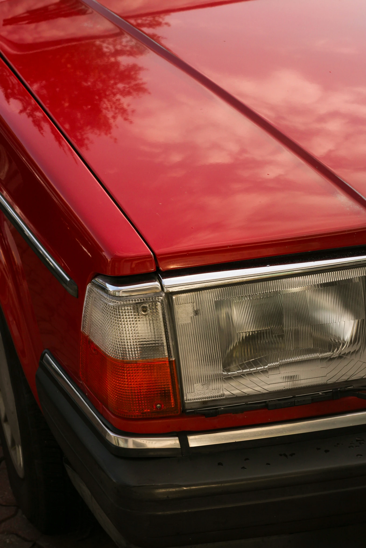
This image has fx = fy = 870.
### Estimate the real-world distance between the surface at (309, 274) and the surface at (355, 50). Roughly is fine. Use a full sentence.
The surface at (309, 274) and the surface at (355, 50) sit about 21 inches from each other.

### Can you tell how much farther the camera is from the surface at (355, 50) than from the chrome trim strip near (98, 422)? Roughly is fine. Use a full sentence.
The range offset of the surface at (355, 50) beyond the chrome trim strip near (98, 422) is 12 inches.

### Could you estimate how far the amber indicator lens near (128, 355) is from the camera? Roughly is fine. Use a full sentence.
The camera is separated from the amber indicator lens near (128, 355) by 43 inches.

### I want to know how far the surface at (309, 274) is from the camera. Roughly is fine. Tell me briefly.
The depth of the surface at (309, 274) is 43 inches.

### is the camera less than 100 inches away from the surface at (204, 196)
yes

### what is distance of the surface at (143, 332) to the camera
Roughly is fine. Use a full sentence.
From the lens, the surface at (143, 332) is about 43 inches away.

